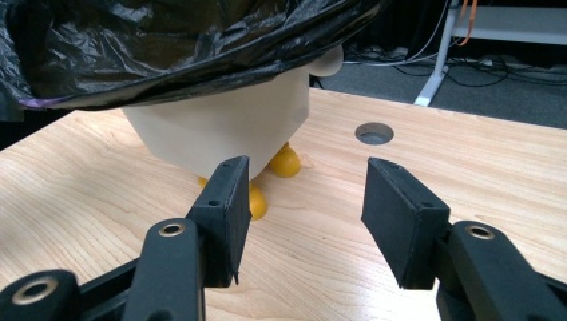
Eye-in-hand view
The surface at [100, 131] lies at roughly 50 cm from the camera.
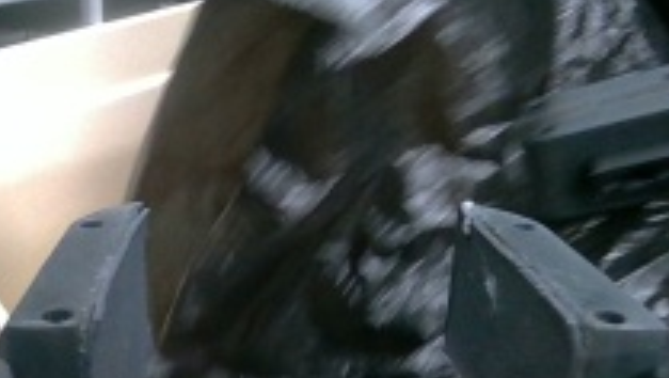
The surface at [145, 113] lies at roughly 21 cm from the camera.
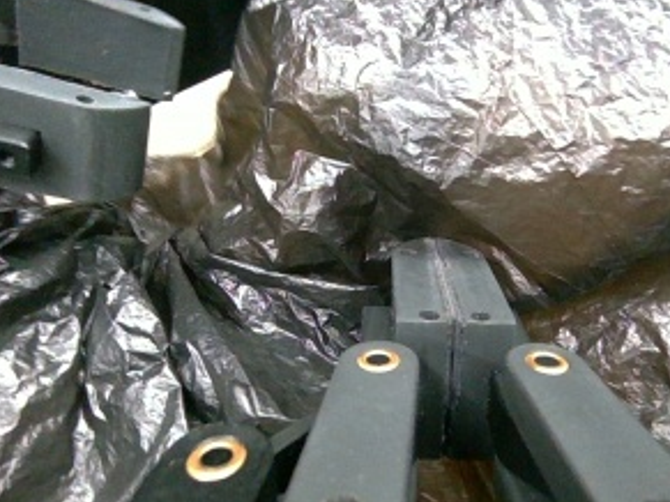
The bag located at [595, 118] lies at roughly 9 cm from the camera.
